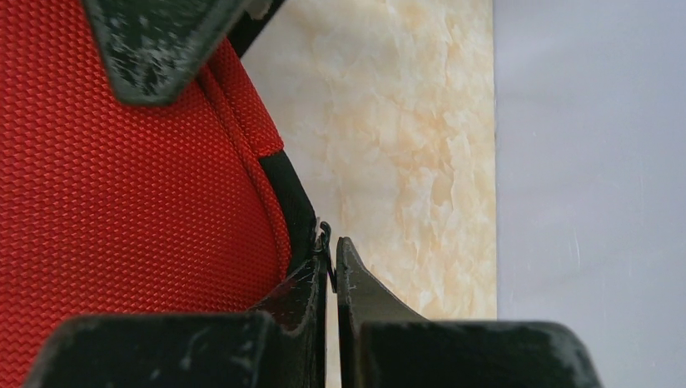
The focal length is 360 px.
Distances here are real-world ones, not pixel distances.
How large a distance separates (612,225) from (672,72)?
0.111 meters

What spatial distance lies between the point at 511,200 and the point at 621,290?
0.356 ft

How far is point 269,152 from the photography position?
0.358ft

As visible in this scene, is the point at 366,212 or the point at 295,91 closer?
the point at 295,91

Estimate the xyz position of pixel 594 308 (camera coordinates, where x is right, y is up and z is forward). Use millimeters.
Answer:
(195, -89, 275)

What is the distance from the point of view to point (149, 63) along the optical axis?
2.89 inches

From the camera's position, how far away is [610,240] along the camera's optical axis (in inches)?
10.55

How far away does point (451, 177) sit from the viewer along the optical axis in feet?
0.994

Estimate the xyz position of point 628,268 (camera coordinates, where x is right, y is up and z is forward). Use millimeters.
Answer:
(208, -54, 258)

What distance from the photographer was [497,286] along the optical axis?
339mm

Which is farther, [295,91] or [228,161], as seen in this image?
[295,91]

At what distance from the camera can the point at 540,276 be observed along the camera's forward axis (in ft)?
1.011

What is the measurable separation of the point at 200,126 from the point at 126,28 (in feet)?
0.112

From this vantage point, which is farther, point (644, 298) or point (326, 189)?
point (644, 298)

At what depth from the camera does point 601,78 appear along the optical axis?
0.278 meters

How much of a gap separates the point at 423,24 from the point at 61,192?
279mm

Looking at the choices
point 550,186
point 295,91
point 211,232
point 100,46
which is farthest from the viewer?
point 550,186

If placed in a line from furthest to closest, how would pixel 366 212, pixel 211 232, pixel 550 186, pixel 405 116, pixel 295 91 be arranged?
pixel 550 186 → pixel 405 116 → pixel 366 212 → pixel 295 91 → pixel 211 232

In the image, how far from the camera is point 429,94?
291 millimetres

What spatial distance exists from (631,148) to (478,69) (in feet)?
0.458

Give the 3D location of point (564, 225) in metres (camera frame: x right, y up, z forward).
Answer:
(0.183, -0.026, 0.295)

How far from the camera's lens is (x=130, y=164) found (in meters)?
0.093

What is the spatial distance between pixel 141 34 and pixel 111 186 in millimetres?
40
